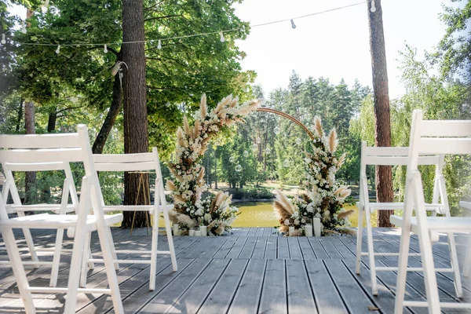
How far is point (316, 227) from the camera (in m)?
4.441
